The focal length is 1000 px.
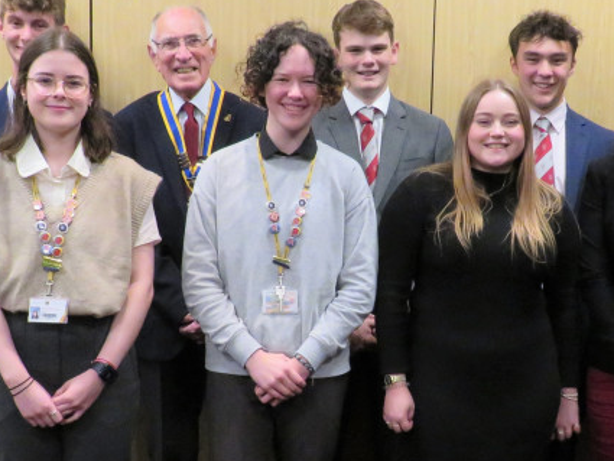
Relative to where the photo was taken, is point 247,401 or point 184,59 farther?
point 184,59

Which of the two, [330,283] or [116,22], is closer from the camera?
[330,283]

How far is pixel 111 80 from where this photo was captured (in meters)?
3.51

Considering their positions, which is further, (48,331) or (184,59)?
(184,59)

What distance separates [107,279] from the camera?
255 cm

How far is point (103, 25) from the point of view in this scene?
3.48m

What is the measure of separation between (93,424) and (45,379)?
0.55ft

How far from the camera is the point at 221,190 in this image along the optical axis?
2.64 m

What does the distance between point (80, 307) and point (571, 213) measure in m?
1.34

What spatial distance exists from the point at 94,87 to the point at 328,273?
787 millimetres

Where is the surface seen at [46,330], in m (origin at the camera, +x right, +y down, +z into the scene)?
(-0.66, 0.25, 2.53)

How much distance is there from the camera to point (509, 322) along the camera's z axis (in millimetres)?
2599

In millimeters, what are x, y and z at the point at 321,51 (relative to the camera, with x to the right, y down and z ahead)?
(38, -468, 2656)

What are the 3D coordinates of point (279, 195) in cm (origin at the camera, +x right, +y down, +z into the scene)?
(-7, -9, 263)

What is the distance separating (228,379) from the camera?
262 centimetres

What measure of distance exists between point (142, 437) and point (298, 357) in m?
1.16

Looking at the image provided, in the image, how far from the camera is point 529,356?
2.62 metres

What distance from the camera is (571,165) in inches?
126

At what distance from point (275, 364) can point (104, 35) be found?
1525mm

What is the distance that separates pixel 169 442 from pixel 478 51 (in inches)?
67.3

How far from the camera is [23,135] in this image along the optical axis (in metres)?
2.59
